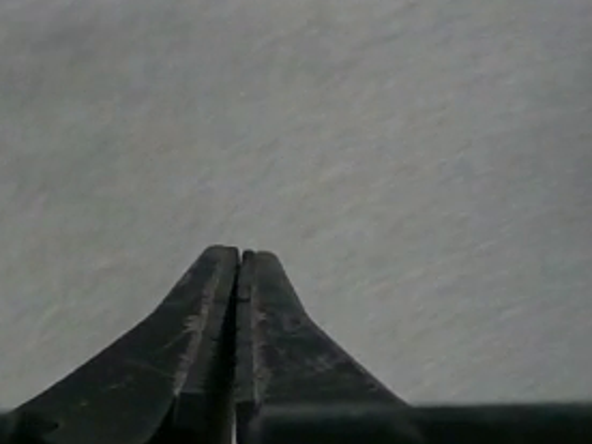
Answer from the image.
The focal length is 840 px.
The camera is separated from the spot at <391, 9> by 11 inches.
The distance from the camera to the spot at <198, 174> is 10 inches.
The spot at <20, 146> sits 9 inches from the camera.
